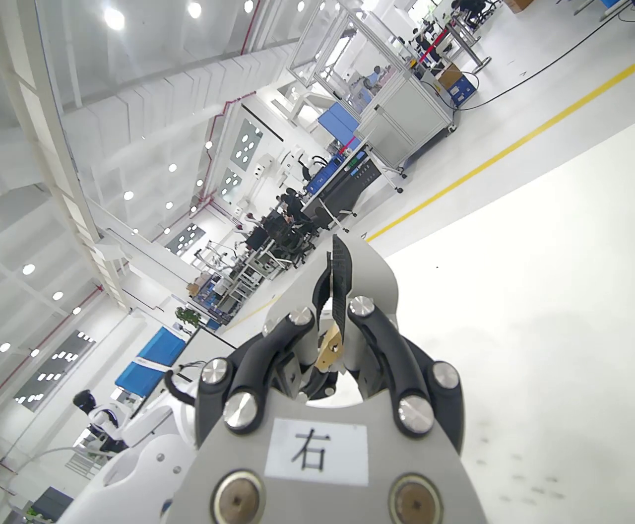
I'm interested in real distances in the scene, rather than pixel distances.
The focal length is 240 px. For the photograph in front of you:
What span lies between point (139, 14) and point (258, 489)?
4406 mm

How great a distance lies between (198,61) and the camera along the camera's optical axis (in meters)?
3.798

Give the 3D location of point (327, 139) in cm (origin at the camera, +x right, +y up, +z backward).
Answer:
(15.6, 284.1, -612.3)

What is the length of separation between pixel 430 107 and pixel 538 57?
103.1cm

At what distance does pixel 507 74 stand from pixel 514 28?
64.69 inches

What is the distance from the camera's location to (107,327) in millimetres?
5111

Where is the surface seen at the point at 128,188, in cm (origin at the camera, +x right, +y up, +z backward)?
(-359.9, 111.8, -418.0)

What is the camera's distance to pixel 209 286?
216.93 inches

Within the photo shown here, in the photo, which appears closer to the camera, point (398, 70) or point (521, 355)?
point (521, 355)

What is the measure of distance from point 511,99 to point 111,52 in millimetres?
4432

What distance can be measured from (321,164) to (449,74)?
7.413ft

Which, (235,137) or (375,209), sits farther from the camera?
(235,137)

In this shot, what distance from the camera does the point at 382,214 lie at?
9.546 feet

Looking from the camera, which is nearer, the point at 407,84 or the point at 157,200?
the point at 407,84

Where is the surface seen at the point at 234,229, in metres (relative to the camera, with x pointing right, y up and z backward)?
(-2.292, 0.536, -6.217)

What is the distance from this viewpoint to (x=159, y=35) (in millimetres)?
2940

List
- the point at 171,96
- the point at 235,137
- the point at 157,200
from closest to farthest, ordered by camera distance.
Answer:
the point at 171,96 < the point at 157,200 < the point at 235,137

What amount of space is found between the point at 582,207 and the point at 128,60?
4.516 metres

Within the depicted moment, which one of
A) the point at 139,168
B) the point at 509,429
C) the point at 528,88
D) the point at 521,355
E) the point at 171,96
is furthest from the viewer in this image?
the point at 139,168

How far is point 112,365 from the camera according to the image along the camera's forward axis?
473.1 cm

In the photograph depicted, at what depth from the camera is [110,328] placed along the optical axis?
513.4 cm

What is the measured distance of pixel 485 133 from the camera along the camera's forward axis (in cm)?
204.1

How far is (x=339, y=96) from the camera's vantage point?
298.7cm
